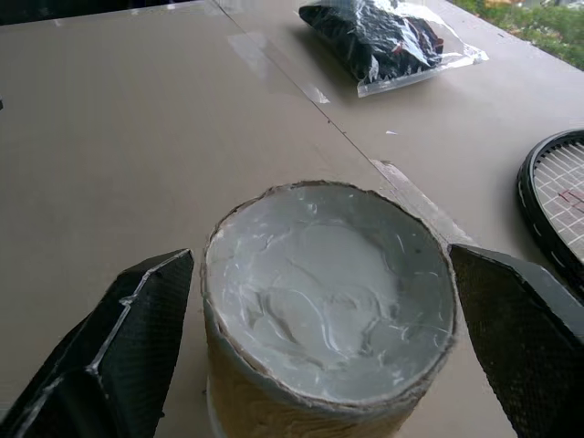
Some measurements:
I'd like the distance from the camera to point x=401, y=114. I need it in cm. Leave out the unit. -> 37
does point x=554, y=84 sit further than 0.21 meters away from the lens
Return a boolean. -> True
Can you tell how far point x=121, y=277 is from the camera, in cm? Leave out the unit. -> 7
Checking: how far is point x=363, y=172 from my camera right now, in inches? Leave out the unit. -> 12
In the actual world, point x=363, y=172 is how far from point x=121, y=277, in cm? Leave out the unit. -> 27
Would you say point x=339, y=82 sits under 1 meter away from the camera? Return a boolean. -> True
